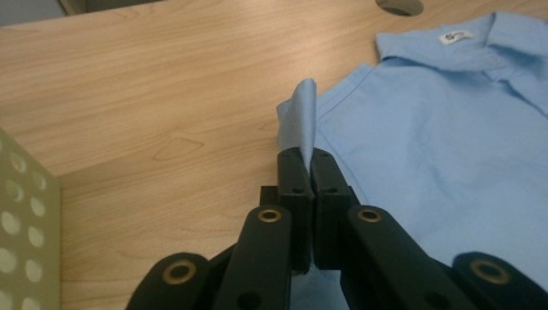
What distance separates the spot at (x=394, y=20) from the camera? approx. 26.9 cm
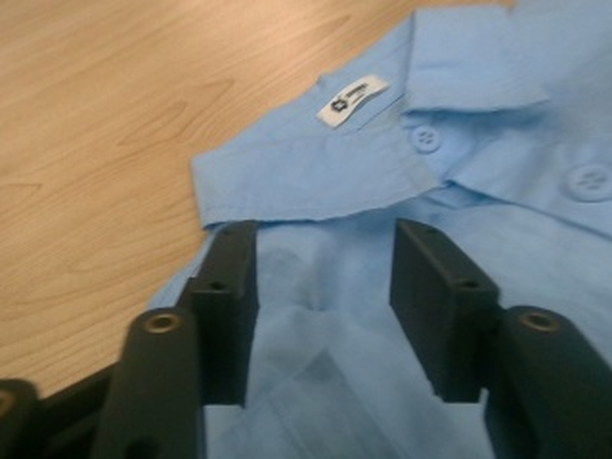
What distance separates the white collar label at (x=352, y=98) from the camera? approx. 18.2 cm
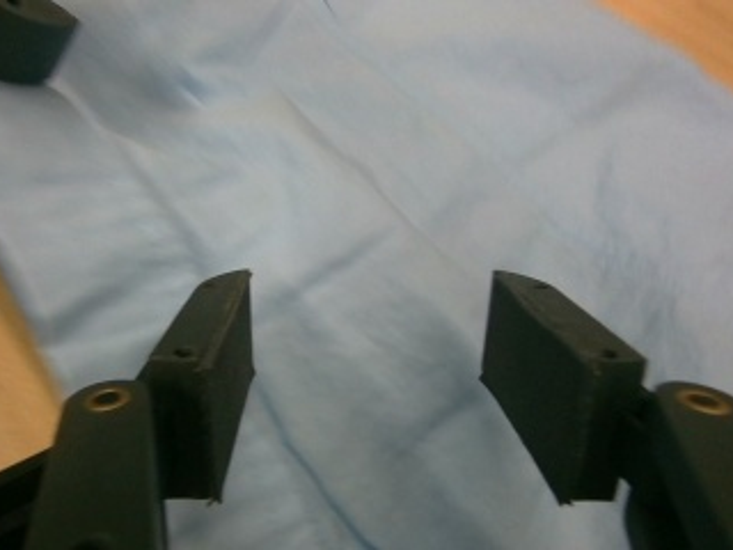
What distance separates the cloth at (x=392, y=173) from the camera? approx. 18.0 cm
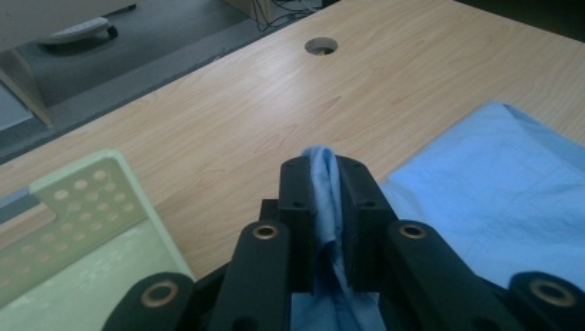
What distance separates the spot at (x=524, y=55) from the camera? approx. 41.6 cm
